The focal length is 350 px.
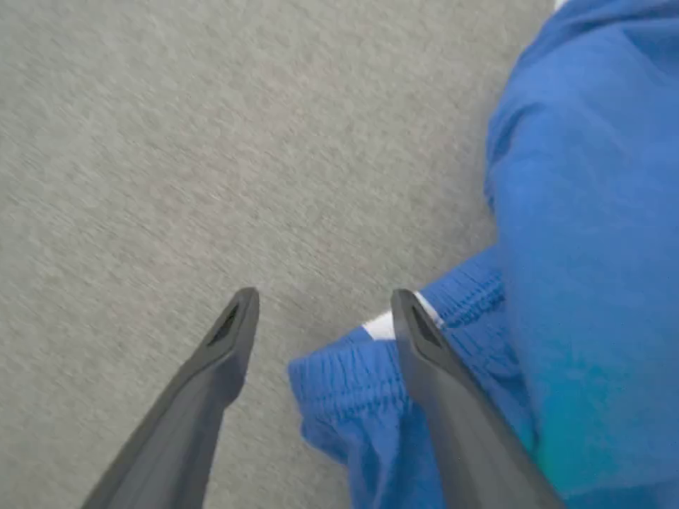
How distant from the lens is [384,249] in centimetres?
12.5

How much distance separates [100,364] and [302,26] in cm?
15.0

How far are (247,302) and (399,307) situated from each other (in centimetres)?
4.2

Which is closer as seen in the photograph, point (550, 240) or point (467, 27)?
point (550, 240)

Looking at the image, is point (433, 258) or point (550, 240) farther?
point (433, 258)

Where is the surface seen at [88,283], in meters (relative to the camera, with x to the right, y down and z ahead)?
(-0.091, 0.011, 0.122)

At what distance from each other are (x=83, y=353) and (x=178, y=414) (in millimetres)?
82

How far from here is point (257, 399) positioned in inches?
4.73

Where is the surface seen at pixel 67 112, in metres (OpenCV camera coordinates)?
(-0.104, -0.055, 0.126)

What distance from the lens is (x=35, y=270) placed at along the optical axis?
0.122 metres

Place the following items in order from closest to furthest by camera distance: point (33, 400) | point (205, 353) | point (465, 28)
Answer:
point (205, 353) → point (33, 400) → point (465, 28)

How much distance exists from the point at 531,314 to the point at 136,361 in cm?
12.5

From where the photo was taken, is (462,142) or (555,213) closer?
(555,213)

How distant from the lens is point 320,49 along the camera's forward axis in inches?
5.39

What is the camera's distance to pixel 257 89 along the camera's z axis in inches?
5.18

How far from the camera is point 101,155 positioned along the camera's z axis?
0.125 meters

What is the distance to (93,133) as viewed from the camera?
126mm

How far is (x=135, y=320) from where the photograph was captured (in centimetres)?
12.1

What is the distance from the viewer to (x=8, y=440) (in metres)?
0.117

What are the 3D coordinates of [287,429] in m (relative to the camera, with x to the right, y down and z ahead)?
(-0.018, 0.061, 0.120)

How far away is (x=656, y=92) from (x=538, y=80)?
3.3cm

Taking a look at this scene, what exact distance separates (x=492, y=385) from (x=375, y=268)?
0.050 meters

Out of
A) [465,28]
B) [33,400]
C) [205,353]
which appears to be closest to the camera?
[205,353]
